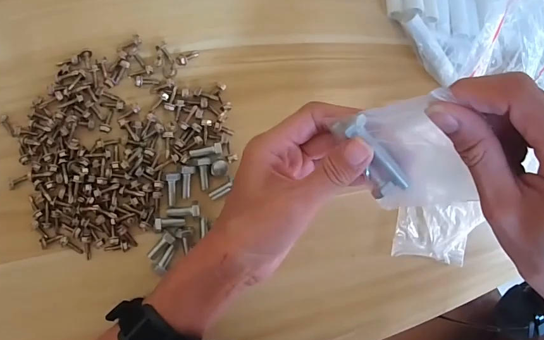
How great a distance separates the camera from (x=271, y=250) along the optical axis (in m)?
0.241

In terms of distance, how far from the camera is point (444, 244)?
0.372 m

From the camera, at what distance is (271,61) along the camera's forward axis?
334 millimetres

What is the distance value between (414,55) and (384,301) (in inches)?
10.06

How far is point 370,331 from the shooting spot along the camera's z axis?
1.177 ft

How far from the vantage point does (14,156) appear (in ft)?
0.826

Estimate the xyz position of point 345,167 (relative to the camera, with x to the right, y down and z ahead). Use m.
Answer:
(0.045, -0.002, 0.236)

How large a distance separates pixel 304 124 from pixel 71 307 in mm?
226

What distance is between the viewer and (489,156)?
0.509ft

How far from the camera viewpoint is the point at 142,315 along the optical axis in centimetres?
23.4

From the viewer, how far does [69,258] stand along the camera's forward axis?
266 mm

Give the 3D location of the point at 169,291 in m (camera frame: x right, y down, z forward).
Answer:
(-0.068, 0.079, 0.240)

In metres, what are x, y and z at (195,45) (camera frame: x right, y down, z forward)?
(-0.062, -0.105, 0.310)

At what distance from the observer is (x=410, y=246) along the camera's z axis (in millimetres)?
364
